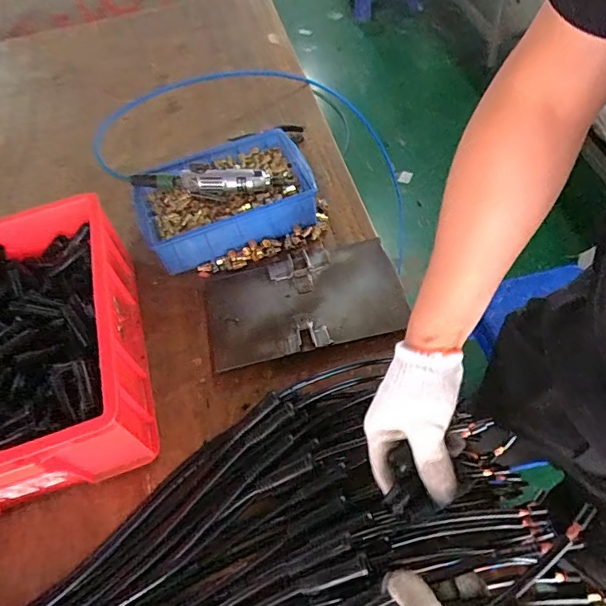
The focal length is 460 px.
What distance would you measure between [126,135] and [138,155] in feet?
0.199

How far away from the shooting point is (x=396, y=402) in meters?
0.411

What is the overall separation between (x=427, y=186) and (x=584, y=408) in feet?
5.262

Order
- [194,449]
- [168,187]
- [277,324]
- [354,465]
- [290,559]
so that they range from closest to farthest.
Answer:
[290,559]
[354,465]
[194,449]
[277,324]
[168,187]

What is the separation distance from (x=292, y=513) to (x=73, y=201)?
0.557 metres

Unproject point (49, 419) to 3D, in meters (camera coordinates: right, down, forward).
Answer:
(-0.294, 0.135, 0.535)

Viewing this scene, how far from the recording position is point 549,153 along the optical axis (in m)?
0.376

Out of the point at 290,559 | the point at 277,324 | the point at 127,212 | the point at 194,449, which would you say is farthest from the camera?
the point at 127,212

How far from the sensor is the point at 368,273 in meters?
0.730

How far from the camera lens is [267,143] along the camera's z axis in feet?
2.807

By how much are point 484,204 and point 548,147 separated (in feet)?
0.209

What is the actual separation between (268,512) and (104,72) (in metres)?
1.188

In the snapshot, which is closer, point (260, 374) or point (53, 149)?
point (260, 374)

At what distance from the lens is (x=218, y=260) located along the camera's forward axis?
787 millimetres

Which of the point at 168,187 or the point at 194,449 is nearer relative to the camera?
the point at 194,449

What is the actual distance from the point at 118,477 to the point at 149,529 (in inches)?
3.26

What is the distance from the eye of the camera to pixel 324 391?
58.9 cm

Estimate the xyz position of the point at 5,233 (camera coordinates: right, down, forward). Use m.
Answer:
(-0.460, -0.108, 0.712)

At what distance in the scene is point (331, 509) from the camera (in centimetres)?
50.3

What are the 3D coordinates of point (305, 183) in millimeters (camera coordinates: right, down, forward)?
(5, -203, 787)

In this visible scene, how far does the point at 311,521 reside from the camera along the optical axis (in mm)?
501

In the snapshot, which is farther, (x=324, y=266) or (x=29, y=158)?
(x=29, y=158)

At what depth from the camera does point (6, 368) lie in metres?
0.598
